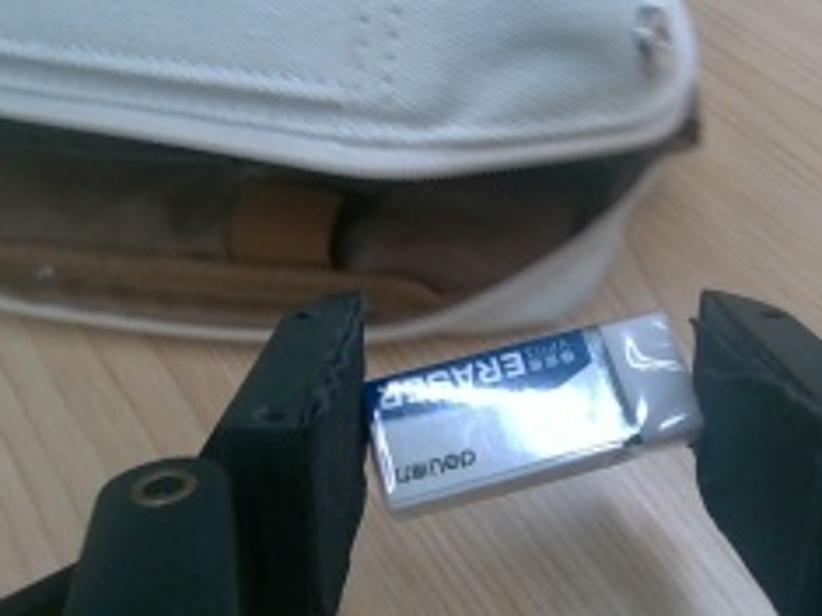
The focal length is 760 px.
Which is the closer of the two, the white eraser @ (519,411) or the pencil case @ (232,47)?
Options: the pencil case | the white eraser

the white eraser

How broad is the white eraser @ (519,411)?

16 mm

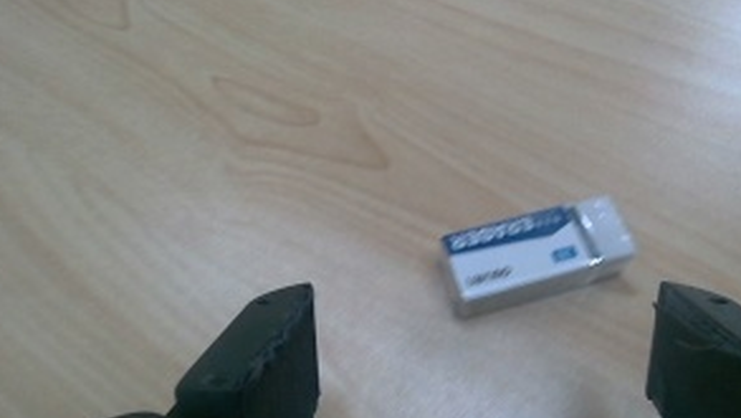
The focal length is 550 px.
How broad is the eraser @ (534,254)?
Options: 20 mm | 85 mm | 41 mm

20 mm

